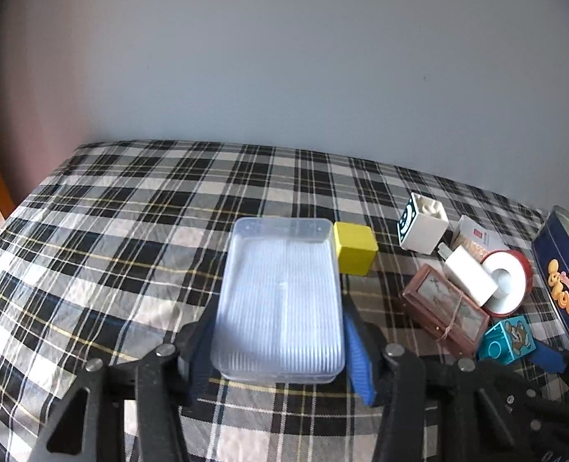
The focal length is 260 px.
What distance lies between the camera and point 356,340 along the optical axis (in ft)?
0.273

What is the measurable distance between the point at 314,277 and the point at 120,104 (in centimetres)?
37.5

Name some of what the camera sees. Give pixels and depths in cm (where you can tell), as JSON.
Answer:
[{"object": "yellow cube", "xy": [356, 253], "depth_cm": 16.4}, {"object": "teal block", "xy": [507, 339]}, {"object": "clear plastic box", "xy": [280, 298]}]

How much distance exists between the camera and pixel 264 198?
23.5 cm

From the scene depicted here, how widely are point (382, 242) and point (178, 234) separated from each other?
6.71 inches

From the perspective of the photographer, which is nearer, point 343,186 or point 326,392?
point 326,392

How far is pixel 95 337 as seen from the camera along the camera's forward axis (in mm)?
116

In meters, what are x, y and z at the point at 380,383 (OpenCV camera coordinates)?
(0.030, 0.047, 0.064)

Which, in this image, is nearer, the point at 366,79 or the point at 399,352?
the point at 399,352

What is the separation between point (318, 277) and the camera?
0.362 feet

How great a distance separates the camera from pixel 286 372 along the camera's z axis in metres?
0.083

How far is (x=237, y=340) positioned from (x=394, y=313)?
115 mm

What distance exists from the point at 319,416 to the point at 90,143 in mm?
464

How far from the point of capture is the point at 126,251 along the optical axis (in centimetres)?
17.0

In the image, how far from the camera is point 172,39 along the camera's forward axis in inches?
9.11

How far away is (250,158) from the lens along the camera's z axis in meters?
0.291

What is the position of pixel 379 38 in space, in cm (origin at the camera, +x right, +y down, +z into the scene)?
(11.4, -23.1, 22.3)

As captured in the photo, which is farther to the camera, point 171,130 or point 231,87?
point 171,130
